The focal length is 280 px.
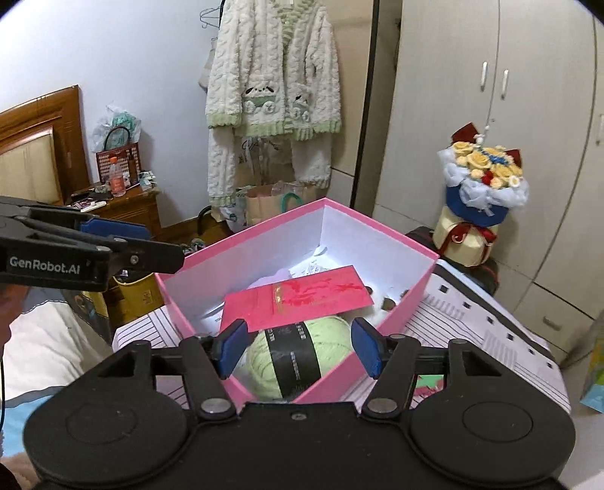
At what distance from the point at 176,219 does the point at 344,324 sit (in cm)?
158.1

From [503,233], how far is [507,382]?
3.191ft

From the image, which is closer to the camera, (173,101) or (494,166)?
(494,166)

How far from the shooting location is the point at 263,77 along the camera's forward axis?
0.84 meters

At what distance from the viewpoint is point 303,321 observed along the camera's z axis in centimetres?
29.7

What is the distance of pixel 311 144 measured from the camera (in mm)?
1188

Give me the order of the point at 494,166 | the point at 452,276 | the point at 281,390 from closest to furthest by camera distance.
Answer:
the point at 281,390, the point at 452,276, the point at 494,166

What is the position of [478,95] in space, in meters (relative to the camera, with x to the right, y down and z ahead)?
(0.569, -0.524, 0.637)

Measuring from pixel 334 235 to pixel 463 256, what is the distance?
490 mm

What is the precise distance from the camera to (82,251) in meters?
0.09

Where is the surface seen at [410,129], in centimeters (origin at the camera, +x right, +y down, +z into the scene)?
(39.7, -46.4, 85.6)

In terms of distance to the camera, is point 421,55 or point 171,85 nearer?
point 421,55

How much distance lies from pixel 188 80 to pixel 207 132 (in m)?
0.34

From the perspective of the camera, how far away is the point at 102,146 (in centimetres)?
102.7

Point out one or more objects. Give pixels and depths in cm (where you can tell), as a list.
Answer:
- pink box (415, 297)
- knitted cardigan (271, 98): 89.4 cm
- red envelope (298, 297): 33.5 cm
- pale green yarn ball (298, 357): 25.7 cm

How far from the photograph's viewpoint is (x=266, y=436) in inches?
1.93

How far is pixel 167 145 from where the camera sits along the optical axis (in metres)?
1.33

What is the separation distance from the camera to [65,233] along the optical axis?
9.5 centimetres
